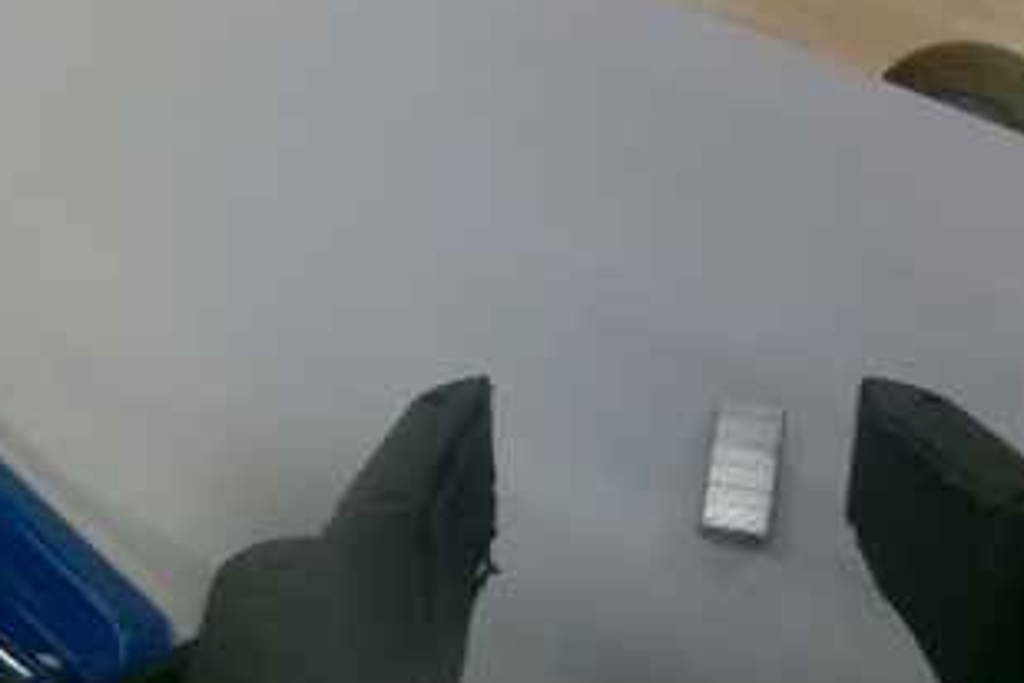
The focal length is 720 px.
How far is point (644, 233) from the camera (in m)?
0.16
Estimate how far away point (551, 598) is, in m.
0.13
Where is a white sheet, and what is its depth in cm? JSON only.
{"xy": [240, 187], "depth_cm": 17.0}
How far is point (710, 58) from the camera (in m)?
0.17
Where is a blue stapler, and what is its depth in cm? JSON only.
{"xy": [8, 568], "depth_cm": 13.0}
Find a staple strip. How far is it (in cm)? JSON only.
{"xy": [740, 469], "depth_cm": 13.3}
